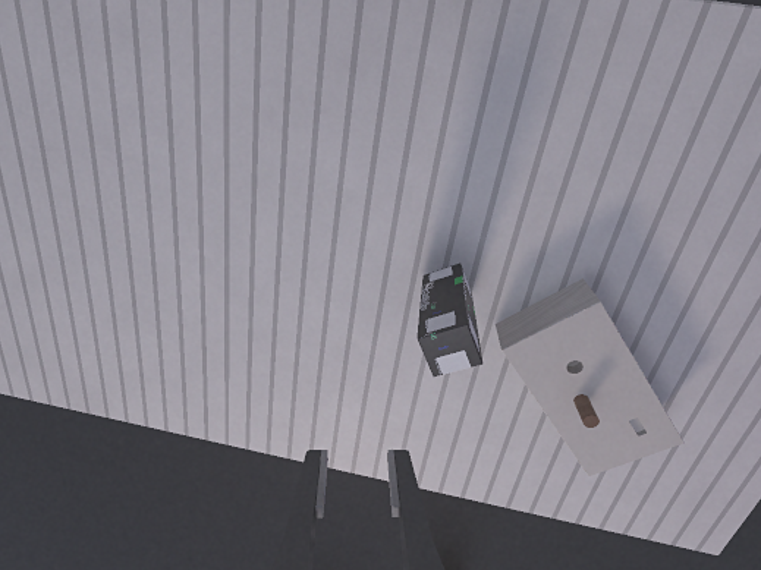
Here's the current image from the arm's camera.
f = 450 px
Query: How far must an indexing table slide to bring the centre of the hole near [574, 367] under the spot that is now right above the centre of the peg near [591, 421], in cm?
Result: 4 centimetres
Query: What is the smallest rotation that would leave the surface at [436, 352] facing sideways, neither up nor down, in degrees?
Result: 90°
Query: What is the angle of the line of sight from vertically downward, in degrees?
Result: 24°
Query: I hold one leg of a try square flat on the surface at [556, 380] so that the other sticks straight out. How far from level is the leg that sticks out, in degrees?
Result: 90°
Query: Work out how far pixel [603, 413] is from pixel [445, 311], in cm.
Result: 20 centimetres
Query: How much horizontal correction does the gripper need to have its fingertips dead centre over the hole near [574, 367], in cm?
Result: 19 centimetres
